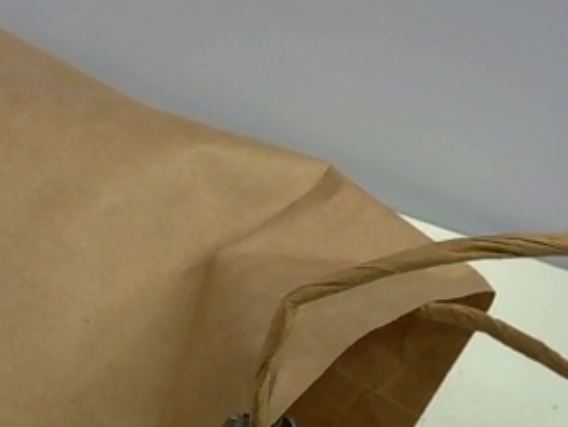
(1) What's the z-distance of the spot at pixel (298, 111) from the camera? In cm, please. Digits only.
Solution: 62.8
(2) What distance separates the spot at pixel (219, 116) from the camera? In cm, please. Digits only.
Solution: 61.9
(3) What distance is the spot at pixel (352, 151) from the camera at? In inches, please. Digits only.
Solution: 26.5
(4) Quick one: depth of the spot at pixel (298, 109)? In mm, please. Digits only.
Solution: 627
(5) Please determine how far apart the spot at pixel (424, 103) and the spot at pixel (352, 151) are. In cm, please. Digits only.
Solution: 7.4
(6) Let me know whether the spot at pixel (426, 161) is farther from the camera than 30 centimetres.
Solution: yes
